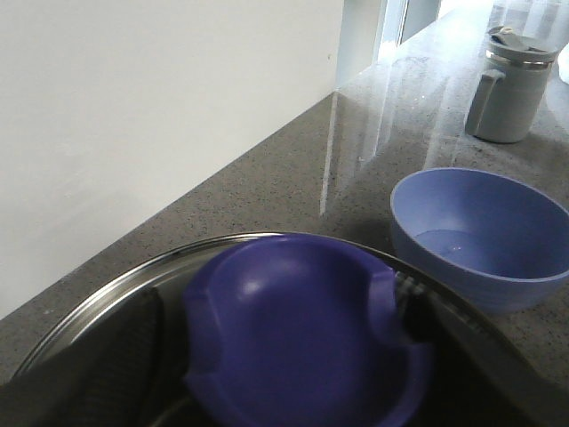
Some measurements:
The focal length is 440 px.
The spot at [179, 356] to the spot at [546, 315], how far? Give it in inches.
12.6
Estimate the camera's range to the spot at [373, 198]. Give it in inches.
19.3
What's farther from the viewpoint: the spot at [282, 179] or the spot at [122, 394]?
spot at [282, 179]
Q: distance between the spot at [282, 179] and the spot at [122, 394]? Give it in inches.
16.8
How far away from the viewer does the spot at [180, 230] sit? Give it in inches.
16.7
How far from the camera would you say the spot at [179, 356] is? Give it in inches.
7.0
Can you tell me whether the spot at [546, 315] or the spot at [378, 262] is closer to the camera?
spot at [378, 262]
